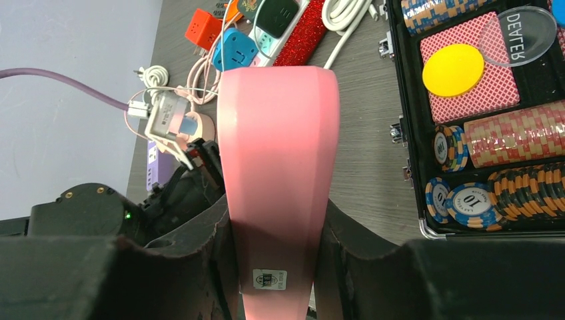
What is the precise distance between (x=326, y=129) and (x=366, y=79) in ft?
0.998

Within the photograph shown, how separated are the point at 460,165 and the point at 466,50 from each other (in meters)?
0.106

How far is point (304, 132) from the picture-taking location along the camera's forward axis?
7.4 centimetres

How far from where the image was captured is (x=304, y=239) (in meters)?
0.096

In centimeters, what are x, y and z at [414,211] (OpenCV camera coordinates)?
(13.1, 5.1, 29.0)

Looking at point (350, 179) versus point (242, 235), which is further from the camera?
point (350, 179)

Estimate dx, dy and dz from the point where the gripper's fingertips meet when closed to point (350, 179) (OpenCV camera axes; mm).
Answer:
(82, 5, 193)

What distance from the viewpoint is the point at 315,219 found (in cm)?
9.2

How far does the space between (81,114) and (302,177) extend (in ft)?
2.808

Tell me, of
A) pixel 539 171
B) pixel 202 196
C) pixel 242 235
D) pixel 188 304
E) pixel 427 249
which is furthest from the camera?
pixel 202 196

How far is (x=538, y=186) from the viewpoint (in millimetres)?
200

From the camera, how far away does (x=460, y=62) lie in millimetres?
256

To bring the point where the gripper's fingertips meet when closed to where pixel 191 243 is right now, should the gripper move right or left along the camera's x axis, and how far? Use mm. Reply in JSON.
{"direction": "left", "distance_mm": 21}

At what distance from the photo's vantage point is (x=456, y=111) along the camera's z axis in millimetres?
256

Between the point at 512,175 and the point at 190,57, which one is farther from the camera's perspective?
the point at 190,57

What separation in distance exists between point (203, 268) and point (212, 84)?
0.544 metres

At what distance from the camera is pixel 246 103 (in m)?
0.074

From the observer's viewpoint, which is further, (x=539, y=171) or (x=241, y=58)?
(x=241, y=58)

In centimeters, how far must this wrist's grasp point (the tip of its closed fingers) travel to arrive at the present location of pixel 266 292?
5.0

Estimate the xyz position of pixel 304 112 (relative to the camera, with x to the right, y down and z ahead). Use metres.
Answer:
(0.005, -0.012, 0.074)

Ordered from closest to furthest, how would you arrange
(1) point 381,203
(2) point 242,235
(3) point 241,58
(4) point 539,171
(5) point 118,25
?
(2) point 242,235, (4) point 539,171, (1) point 381,203, (3) point 241,58, (5) point 118,25

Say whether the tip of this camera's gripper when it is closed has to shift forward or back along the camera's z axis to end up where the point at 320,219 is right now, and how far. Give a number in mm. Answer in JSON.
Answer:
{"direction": "back", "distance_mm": 57}

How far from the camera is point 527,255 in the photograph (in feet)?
0.108

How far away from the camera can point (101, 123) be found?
30.59 inches

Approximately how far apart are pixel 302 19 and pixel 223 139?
37.0 cm

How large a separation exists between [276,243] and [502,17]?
0.283 m

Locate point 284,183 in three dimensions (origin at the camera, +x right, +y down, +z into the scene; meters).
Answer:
(0.000, 0.007, 0.083)
